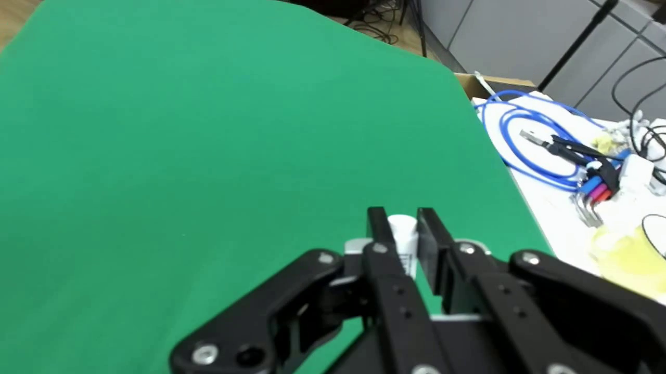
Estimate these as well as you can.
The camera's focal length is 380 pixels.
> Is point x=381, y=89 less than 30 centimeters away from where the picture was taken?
no
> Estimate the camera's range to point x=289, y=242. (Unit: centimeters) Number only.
41
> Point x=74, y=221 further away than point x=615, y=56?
no
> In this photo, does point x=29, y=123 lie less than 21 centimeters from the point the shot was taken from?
no
